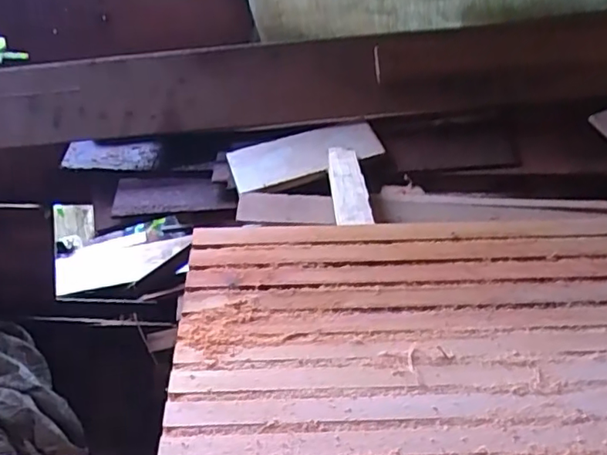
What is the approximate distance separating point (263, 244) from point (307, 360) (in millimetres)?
161

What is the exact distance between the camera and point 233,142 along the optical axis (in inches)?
37.30

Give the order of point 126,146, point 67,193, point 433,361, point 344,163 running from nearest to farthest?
point 433,361
point 344,163
point 126,146
point 67,193

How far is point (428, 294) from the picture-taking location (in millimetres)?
569

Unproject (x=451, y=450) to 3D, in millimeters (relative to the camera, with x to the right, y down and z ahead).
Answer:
(114, 172, 433)

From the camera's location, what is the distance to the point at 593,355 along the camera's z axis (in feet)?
1.663

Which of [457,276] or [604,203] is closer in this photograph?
[457,276]

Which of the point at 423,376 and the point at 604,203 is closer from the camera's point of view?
the point at 423,376

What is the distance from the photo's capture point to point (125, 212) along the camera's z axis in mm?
933

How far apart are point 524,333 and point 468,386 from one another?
0.090m

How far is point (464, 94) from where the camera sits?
97.8 cm

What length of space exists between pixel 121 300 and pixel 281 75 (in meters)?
0.733

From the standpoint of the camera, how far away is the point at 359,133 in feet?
3.094

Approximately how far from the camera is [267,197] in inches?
32.63

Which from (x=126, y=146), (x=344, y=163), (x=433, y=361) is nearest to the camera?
(x=433, y=361)

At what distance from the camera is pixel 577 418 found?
0.456 meters

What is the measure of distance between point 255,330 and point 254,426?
0.101 meters

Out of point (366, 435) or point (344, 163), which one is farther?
point (344, 163)

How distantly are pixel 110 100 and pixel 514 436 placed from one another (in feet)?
2.549

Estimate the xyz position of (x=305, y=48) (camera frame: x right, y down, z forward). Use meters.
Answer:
(0.003, -0.301, 0.944)

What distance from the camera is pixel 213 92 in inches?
35.99

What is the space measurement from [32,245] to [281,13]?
29.80 inches

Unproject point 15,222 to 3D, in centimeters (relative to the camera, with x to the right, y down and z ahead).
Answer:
(-63.9, -1.1, 124.2)
